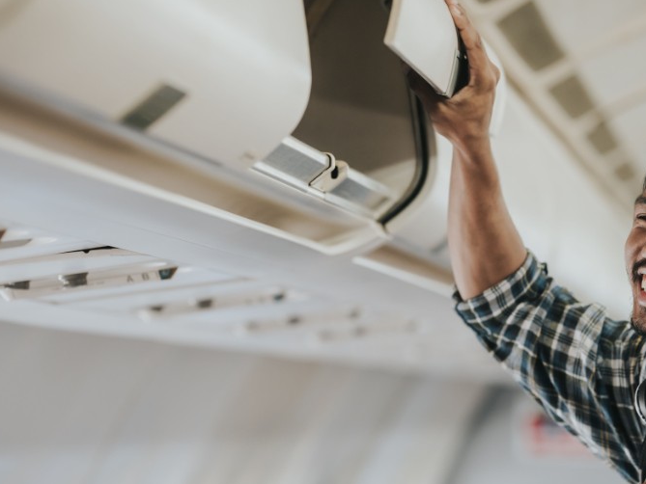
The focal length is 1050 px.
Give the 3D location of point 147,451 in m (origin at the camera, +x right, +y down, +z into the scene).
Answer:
(-0.91, 1.09, 5.48)

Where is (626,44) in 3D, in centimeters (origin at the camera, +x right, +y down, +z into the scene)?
(98, -64, 338)

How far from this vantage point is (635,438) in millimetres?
2245

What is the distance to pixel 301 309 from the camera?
10.8ft

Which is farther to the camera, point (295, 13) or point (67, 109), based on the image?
point (295, 13)

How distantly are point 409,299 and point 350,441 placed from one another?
608 cm

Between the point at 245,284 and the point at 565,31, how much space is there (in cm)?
135

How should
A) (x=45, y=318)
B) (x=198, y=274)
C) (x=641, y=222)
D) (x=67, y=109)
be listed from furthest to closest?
1. (x=45, y=318)
2. (x=198, y=274)
3. (x=641, y=222)
4. (x=67, y=109)

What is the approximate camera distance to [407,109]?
234 centimetres

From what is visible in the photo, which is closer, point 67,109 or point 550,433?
point 67,109

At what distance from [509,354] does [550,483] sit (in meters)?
10.4

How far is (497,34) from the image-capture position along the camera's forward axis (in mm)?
3043

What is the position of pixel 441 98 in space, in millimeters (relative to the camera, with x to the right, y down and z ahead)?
(234, -281, 2079)

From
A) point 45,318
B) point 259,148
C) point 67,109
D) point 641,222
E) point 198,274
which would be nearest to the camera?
point 67,109

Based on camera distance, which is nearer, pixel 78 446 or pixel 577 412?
pixel 577 412

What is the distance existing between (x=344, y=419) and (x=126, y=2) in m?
7.69

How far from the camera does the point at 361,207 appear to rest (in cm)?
220

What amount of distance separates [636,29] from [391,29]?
5.98 ft

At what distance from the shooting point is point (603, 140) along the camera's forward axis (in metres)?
4.47

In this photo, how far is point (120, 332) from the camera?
362 centimetres

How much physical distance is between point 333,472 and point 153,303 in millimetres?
6391

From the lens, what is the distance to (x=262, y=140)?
5.17ft

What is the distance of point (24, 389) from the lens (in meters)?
4.34
